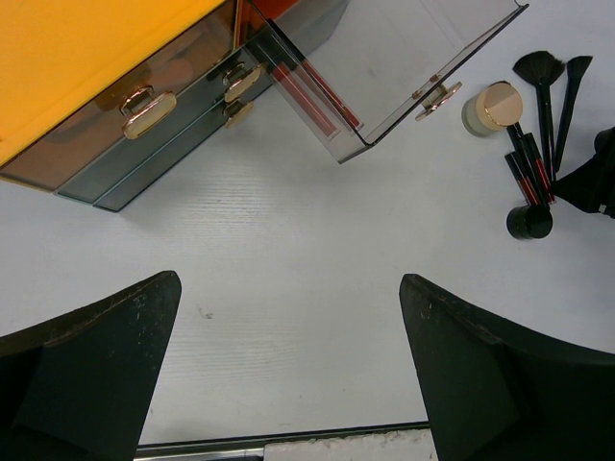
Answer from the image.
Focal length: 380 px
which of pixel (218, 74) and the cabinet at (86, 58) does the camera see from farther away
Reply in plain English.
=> Farther: pixel (218, 74)
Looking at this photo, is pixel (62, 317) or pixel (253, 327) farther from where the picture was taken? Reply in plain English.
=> pixel (253, 327)
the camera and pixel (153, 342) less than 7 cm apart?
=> No.
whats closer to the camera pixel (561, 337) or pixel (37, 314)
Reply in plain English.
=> Pixel (37, 314) is nearer.
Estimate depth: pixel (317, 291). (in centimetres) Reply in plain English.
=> Roughly 44.8 cm from the viewpoint.
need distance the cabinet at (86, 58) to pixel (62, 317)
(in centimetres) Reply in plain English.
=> Around 15.4 cm.
